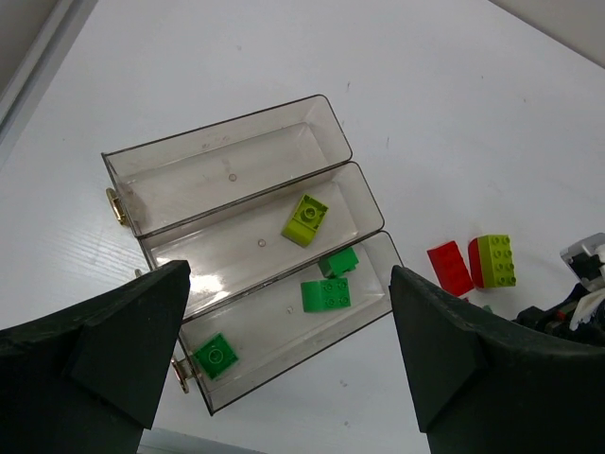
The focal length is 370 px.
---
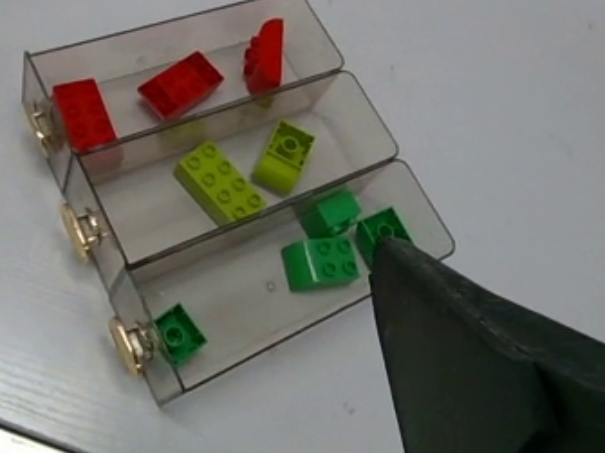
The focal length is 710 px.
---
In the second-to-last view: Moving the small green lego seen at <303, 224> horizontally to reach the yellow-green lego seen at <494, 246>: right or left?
right
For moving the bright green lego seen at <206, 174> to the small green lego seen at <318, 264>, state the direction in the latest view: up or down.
down
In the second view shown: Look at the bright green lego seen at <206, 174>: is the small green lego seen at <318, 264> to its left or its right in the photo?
right
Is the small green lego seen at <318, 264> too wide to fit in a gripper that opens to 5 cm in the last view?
no
